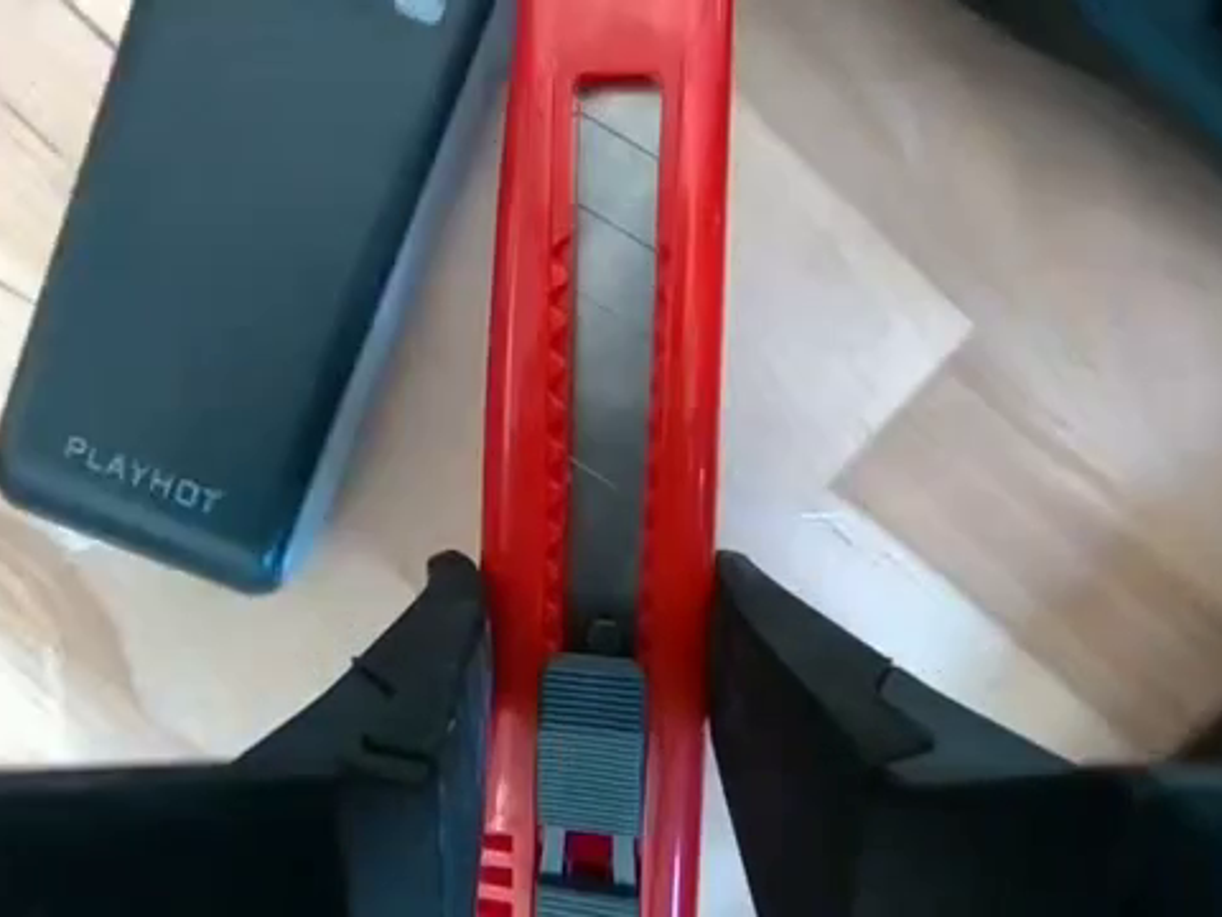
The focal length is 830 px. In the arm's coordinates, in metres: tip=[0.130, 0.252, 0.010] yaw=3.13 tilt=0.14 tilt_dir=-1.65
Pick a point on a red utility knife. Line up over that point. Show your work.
Red utility knife: at (609, 383)
Spot straight below the gripper: (618, 600)
Gap right in the picture ≈ -0.001 m
Gap up in the picture ≈ 0.029 m
Picture right, in the arm's axes = (cos(yaw), sin(yaw)) = (cos(3.13), sin(3.13)) = (-1.000, 0.012)
Picture up, in the arm's axes = (-sin(yaw), cos(yaw)) = (-0.012, -1.000)
Move = gap right * picture right + gap up * picture up = -0.001 * (-1.000, 0.012) + 0.029 * (-0.012, -1.000) = (0.001, -0.029) m
New position = tip + move = (0.130, 0.252) + (0.001, -0.029) = (0.131, 0.223) m
Length of the move = sqrt(0.001^2 + (-0.029)^2) = 0.029 m
Lined up before moving (within 0.02 m)? 0.029 >= 0.02, so no
